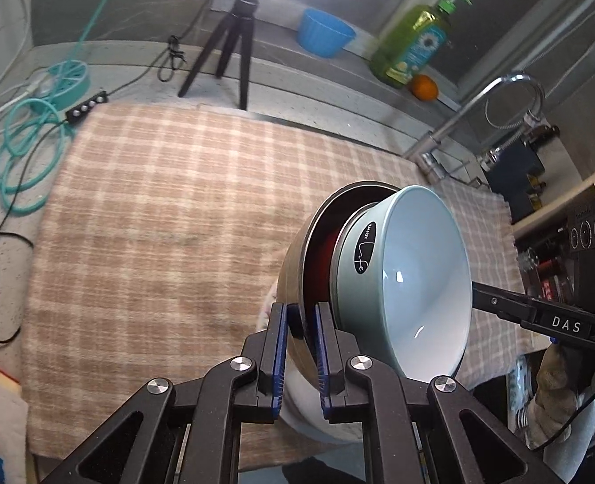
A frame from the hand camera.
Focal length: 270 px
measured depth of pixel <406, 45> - 0.401 m
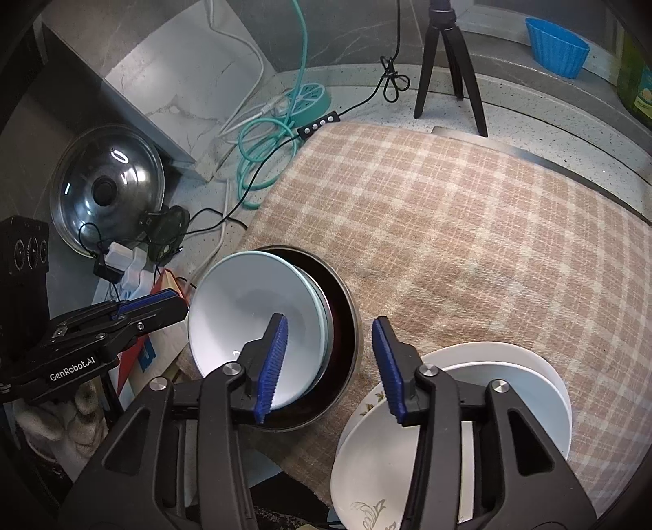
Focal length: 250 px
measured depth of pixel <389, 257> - 0.231 m
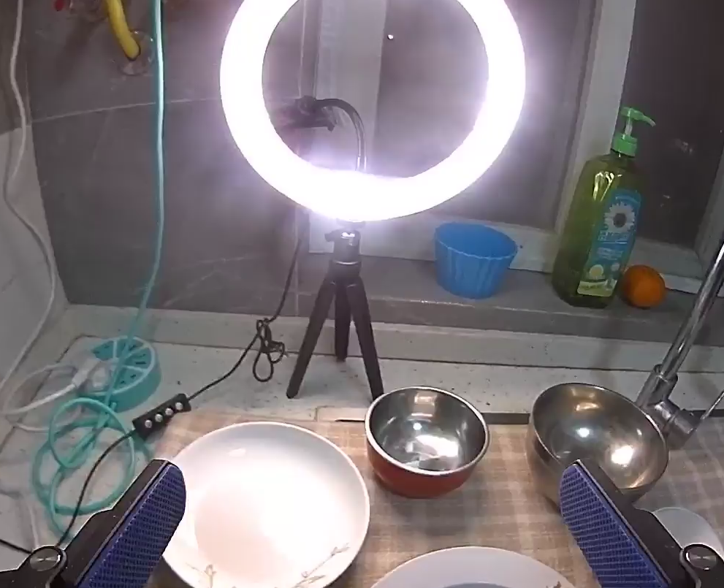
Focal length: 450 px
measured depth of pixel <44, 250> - 0.501 m
